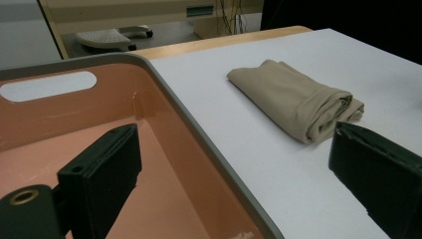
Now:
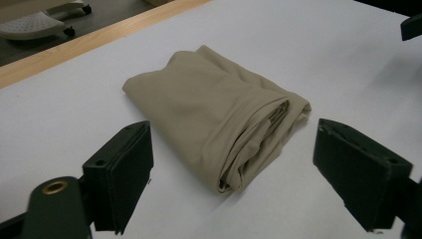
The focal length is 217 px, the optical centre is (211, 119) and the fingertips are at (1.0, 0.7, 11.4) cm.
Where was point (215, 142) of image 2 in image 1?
[306, 107]
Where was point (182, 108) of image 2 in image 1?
[278, 88]
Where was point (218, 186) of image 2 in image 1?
[305, 134]
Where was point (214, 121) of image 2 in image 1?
[303, 97]
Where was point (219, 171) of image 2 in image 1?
[309, 121]
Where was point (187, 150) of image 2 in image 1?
[284, 110]
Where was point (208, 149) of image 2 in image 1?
[301, 110]
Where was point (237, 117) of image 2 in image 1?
[320, 95]
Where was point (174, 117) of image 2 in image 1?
[273, 92]
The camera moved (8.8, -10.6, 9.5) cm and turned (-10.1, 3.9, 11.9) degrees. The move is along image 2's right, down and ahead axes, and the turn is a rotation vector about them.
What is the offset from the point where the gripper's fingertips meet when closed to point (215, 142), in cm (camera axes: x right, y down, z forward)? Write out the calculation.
In image 1: (306, 107)
Lens distortion: small
Corrected for the turn = (306, 107) rotated by (10.1, -3.9, -11.9) degrees = (283, 51)
Shift in y = 51 - 142 = -91 px
Pixels from centre = 51 - 119 = -68 px
Depth = (focal length × move down - pixels from centre × move ahead) / shift = (217 × (-10.6) - (-68) × 9.5) / (-91) = (-2300.2 - (-646)) / (-91) = -1654.2 / (-91) = 18.2 cm
Right of the camera = (x - centre x) × depth / focal length = (215 - 211) × 18.2 / 217 = 0.3 cm
Down from the camera = (y - centre y) × depth / focal length = (142 - 119) × 18.2 / 217 = 1.9 cm
From the fingertips = (right, down, depth) - fingertips = (0.3, 1.9, 18.2) - (1.0, 0.7, 11.4) = (-0.7, 1.2, 6.8) cm
Between the fingers? no
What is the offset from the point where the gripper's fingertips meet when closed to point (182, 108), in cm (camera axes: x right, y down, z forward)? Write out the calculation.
In image 1: (278, 88)
Lens distortion: small
Corrected for the turn = (278, 88) rotated by (10.1, -3.9, -11.9) degrees = (253, 36)
Shift in y = 36 - 108 = -72 px
Pixels from centre = 36 - 119 = -83 px
Depth = (focal length × move down - pixels from centre × move ahead) / shift = (217 × (-10.6) - (-83) × 9.5) / (-72) = (-2300.2 - (-788.5)) / (-72) = -1511.7 / (-72) = 21.0 cm
Right of the camera = (x - centre x) × depth / focal length = (182 - 211) × 21.0 / 217 = -2.8 cm
Down from the camera = (y - centre y) × depth / focal length = (108 - 119) × 21.0 / 217 = -1.1 cm
From the fingertips = (right, down, depth) - fingertips = (-2.8, -1.1, 21.0) - (1.0, 0.7, 11.4) = (-3.8, -1.8, 9.6) cm
Between the fingers? no
